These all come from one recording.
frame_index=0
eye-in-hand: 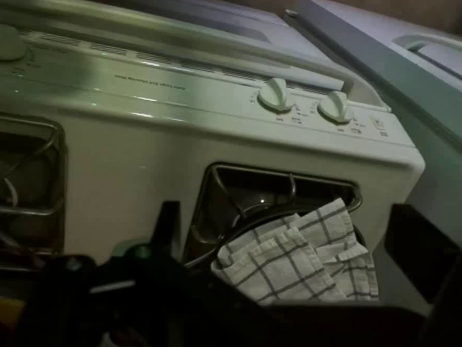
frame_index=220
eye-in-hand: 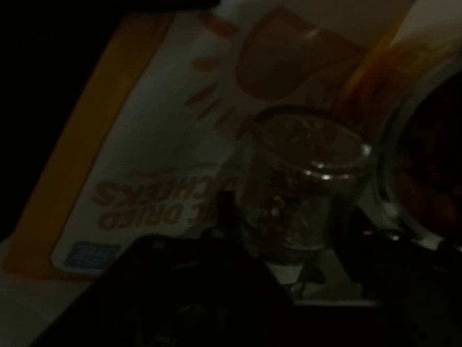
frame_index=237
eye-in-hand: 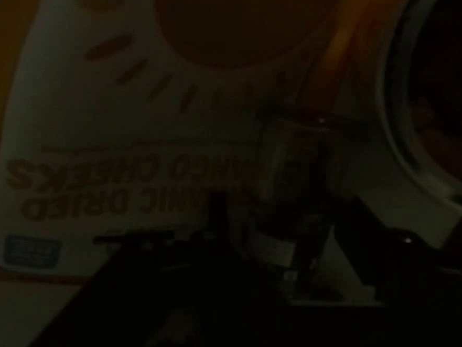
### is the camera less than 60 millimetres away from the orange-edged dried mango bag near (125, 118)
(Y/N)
N.

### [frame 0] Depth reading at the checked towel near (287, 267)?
444 millimetres.

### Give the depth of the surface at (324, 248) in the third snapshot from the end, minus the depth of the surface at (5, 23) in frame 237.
351 millimetres.

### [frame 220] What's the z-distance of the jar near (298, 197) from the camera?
135 millimetres.

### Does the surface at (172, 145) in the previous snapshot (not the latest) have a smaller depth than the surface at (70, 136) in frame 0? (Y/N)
Y.

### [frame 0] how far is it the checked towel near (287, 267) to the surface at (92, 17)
388 millimetres.

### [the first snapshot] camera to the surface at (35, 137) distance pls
391 millimetres.

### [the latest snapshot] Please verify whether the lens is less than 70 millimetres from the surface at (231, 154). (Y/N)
N.

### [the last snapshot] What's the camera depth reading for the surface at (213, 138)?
142 millimetres.

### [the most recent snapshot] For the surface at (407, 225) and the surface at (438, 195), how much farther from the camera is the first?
61 millimetres.

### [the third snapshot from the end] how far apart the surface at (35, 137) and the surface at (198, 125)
171 millimetres.

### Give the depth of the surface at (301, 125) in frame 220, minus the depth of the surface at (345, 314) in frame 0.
53 millimetres.

